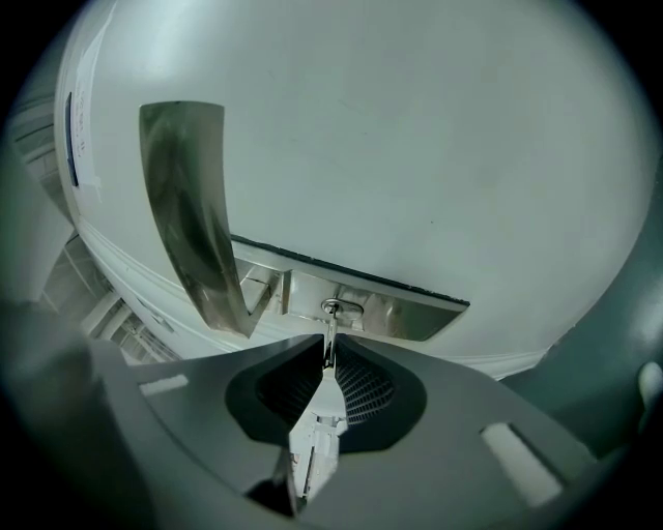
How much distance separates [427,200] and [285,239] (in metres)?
0.10

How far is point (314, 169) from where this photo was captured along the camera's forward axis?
9.2 cm

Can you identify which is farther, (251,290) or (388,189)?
(251,290)

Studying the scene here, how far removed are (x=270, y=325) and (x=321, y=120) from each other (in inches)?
8.70

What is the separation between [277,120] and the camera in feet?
0.25

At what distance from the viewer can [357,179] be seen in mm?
91

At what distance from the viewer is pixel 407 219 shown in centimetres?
9.9

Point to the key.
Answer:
(328, 334)

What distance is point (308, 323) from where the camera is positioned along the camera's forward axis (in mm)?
175

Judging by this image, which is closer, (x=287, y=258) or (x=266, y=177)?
(x=266, y=177)

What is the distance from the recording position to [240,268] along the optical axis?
0.442 feet

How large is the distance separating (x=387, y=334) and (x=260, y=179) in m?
0.19

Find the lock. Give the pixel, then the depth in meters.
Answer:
(348,306), 0.144 meters

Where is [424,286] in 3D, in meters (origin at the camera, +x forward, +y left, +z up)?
(0.126, -0.082, -0.022)

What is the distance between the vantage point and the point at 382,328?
0.15 meters

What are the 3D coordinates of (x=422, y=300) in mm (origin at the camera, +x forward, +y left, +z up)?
(128, -82, -35)

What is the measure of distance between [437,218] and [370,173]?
0.183 ft

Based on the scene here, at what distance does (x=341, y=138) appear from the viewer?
79mm
